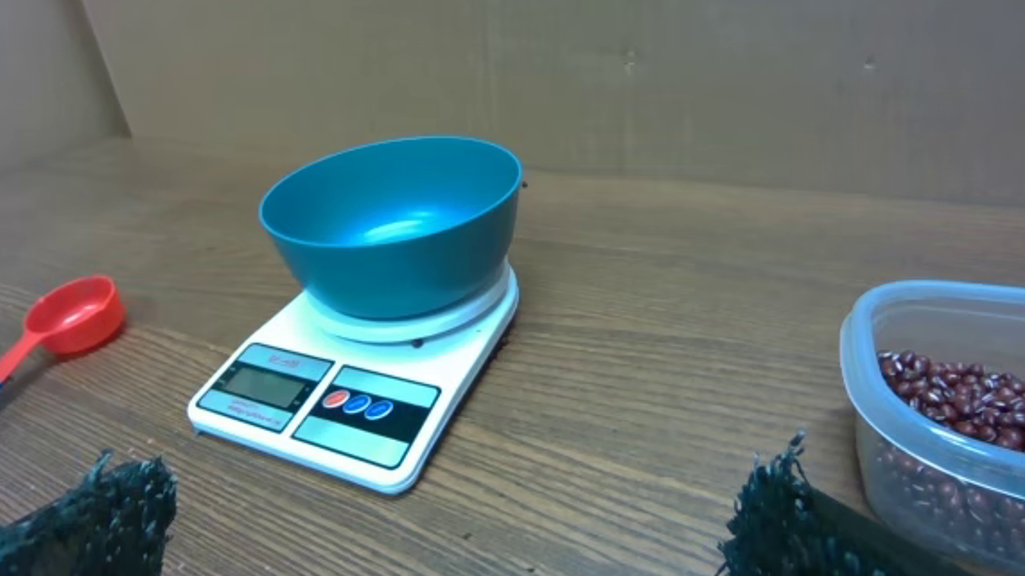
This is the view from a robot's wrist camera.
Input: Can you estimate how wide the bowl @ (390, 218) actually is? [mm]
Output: Roughly 138 mm.
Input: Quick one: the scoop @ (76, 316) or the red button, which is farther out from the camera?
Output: The farther one is the scoop.
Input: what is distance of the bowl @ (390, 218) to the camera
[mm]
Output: It's 453 mm away.
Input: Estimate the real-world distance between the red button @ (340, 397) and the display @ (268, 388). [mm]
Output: About 49 mm.
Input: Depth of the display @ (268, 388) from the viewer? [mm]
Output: About 348 mm from the camera.
